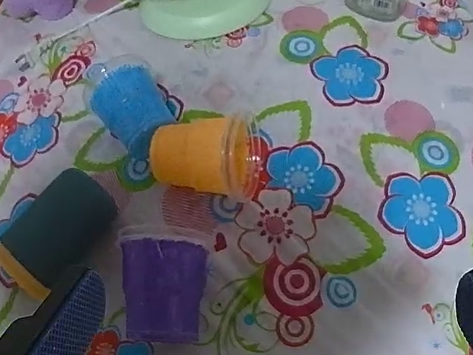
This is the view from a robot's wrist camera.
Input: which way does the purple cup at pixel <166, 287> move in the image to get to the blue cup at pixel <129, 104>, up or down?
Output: Up.
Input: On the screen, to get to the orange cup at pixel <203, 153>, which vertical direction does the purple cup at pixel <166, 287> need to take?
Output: Up.
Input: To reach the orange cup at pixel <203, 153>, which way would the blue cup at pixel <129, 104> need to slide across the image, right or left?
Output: Right.
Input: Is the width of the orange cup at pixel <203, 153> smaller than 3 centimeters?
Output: No.
